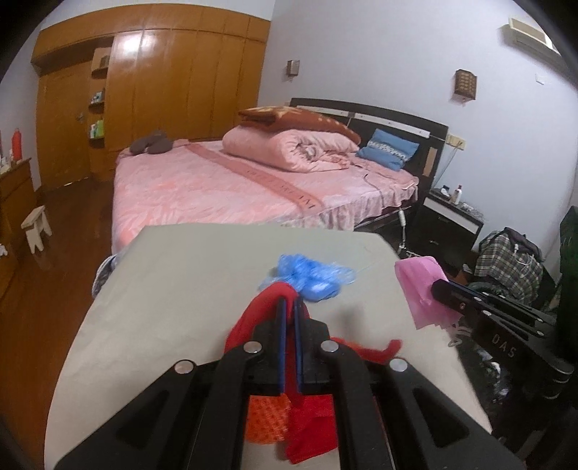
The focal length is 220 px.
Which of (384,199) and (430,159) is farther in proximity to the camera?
(430,159)

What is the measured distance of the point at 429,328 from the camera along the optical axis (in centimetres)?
28.8

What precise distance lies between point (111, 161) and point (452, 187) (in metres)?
3.74

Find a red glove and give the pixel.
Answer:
(253, 318)

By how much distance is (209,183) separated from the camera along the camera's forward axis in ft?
2.75

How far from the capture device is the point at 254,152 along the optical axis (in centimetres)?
115.0

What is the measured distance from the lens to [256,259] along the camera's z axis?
1.259 feet

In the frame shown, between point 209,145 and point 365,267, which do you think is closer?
point 365,267

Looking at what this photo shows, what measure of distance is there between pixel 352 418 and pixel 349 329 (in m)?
0.26

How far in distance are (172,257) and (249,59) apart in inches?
138.50

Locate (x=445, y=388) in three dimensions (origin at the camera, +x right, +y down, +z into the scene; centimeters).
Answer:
(21.0, 19.1, 19.5)

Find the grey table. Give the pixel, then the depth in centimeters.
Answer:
(173, 289), 29.2 centimeters

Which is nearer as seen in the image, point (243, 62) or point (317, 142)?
point (317, 142)

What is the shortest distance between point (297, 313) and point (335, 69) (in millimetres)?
2710

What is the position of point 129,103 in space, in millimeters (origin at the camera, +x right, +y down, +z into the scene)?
(-1977, -1772, 1774)

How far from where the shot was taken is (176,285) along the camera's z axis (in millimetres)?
301

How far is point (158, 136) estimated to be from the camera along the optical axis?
4.514 ft

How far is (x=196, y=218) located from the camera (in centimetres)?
60.1

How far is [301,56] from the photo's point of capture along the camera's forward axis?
6.834 feet
